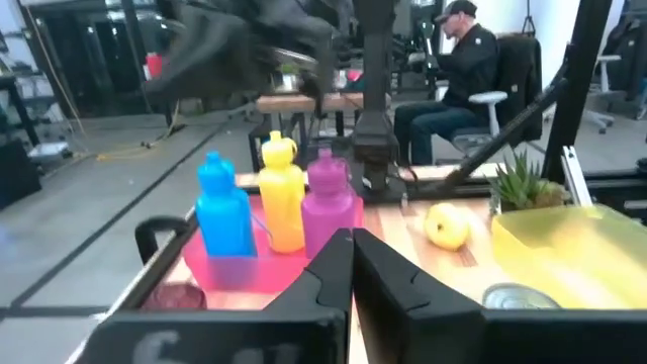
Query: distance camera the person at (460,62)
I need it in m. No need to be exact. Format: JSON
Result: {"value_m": 2.0}
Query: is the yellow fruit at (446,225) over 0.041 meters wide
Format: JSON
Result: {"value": true}
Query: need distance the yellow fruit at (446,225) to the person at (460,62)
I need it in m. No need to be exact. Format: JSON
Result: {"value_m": 1.8}
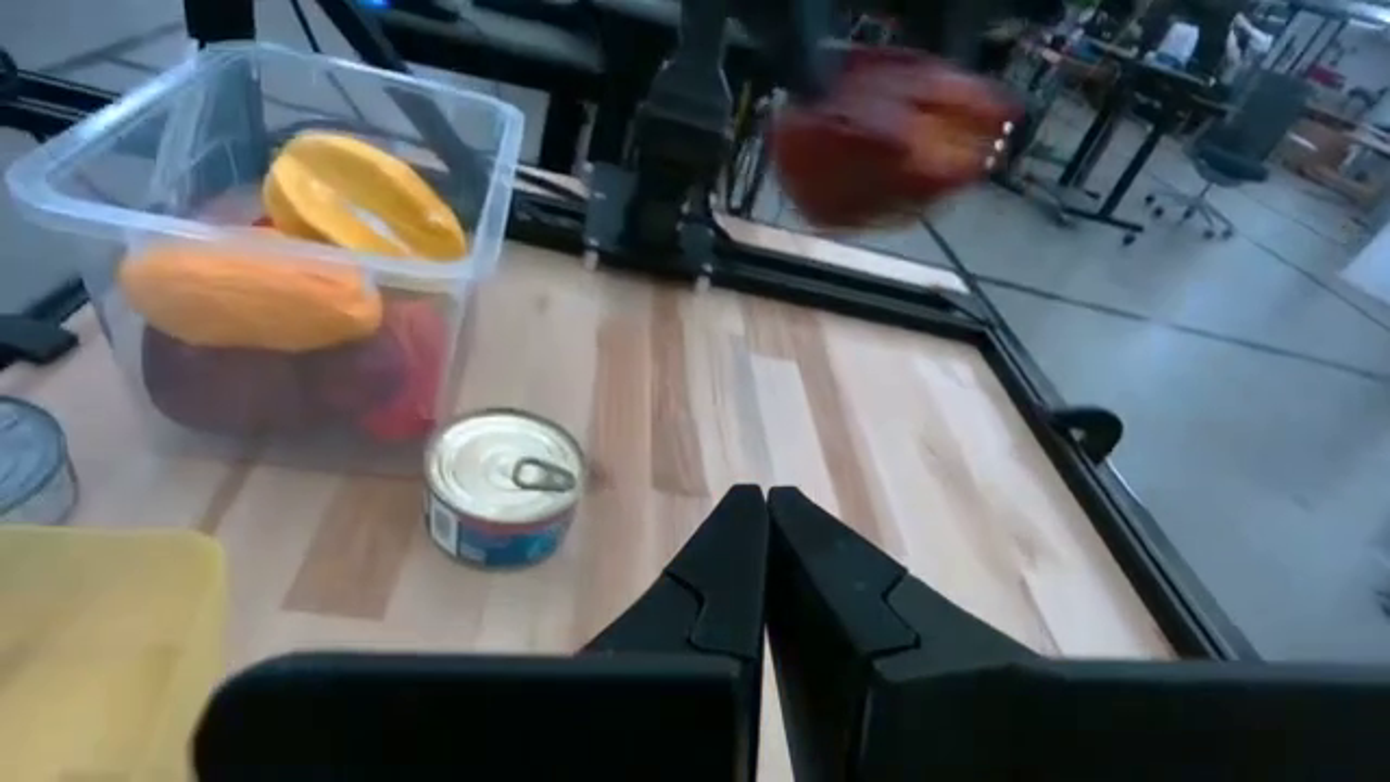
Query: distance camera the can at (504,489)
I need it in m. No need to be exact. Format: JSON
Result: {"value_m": 0.4}
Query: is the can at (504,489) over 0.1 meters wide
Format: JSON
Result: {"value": false}
